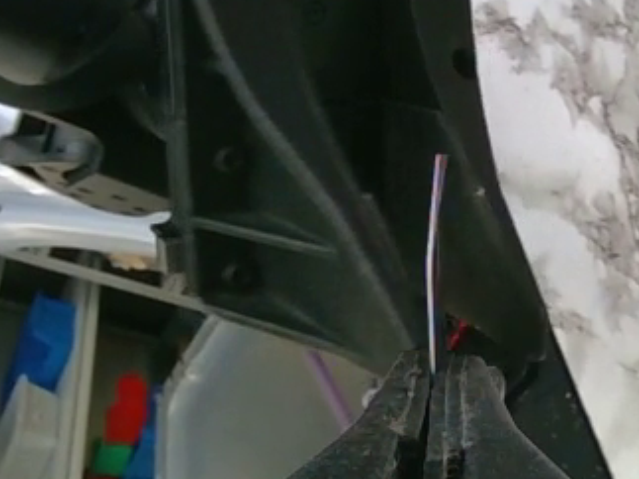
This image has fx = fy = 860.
Judging from the image, how far is point (10, 424) from point (558, 139) (m)? Digits only.
Answer: 2.05
From the camera, how far is point (558, 139) (m)? Digits only.
Answer: 0.49
depth from camera for point (26, 452)
I need it in m. Digits only.
Answer: 2.21
Tell me how far into the scene point (212, 406) sits, measured from the camera. I need it in m. Digits only.
Answer: 0.87
How big is the depth gap between point (107, 303) and point (10, 424) (m)? Digits only.
Answer: 0.38
How much distance lies between point (58, 264) and point (24, 268), point to point (m)? Digits only.
Answer: 0.12
How far does the camera sit from point (24, 268) (m)? Digits only.
Answer: 2.60
Can you tell how far point (58, 264) is from the camera (m)? Digits only.
Answer: 2.54
